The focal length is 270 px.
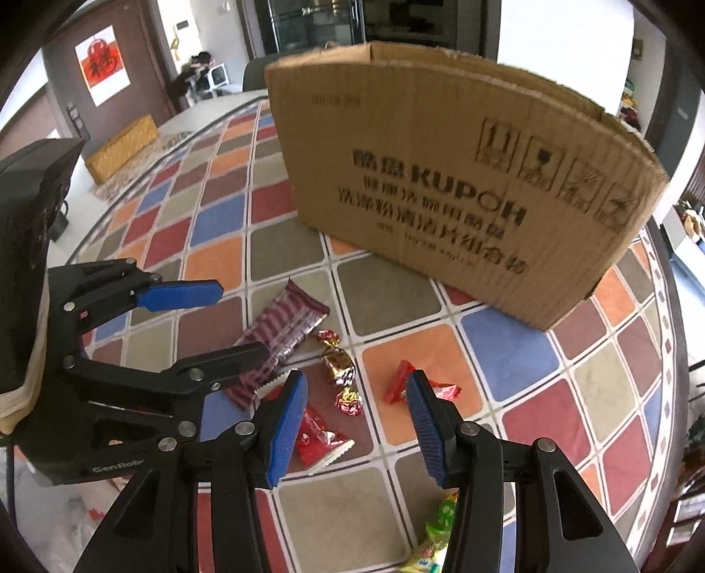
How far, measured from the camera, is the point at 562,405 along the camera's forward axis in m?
0.144

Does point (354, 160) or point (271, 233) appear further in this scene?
point (271, 233)

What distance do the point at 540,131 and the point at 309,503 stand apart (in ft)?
0.739

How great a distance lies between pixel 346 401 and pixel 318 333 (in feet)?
0.181

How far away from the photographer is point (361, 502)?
0.430ft

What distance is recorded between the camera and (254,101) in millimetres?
548

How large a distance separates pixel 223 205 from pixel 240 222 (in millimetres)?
53

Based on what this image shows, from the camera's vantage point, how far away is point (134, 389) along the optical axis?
0.252 feet

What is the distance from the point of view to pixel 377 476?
0.139m

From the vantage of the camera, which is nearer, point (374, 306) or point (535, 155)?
point (535, 155)

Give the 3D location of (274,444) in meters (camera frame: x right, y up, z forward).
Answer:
(-0.025, -0.043, 0.072)

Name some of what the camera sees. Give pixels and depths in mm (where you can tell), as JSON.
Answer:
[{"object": "yellow woven box", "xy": [121, 147]}, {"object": "red candy", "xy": [397, 381], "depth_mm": 162}, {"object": "cardboard box", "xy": [463, 185], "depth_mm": 121}, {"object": "gold candies", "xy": [337, 363], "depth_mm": 158}]

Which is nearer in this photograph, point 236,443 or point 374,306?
point 236,443

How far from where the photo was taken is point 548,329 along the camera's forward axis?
0.163m

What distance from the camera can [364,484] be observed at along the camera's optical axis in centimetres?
13.7

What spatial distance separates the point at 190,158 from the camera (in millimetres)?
392

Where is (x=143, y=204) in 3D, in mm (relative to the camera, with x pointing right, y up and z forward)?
(-361, 169, 333)

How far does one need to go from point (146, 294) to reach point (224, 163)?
12.67 inches
